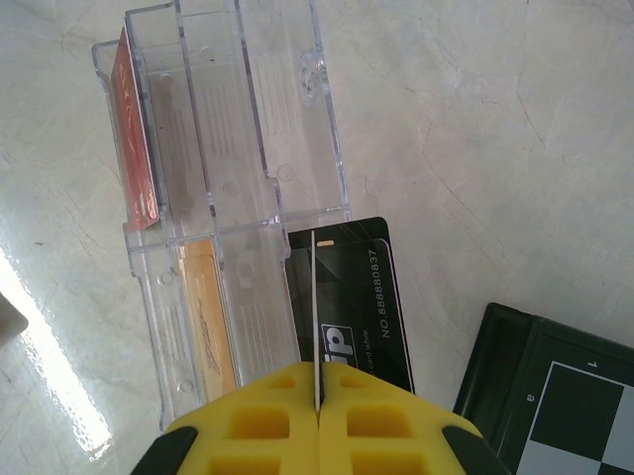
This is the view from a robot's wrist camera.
* **in-plane offset from the gripper's centerline to the dark card @ column 362, row 287:** 1.4 cm right; 0.6 cm up
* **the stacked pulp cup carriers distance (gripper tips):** No stacked pulp cup carriers in this image
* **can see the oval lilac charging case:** NO
* **can see the black chequered board:** YES
* **tool tip to the orange card @ column 203, row 317:** 13.6 cm
